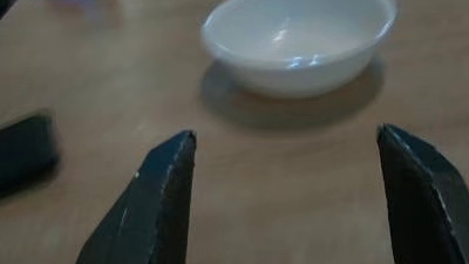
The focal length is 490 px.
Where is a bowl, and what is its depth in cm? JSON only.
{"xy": [298, 33], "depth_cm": 42.1}
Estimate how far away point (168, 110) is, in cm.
38.0
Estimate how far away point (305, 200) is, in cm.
28.0
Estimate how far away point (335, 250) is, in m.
0.249
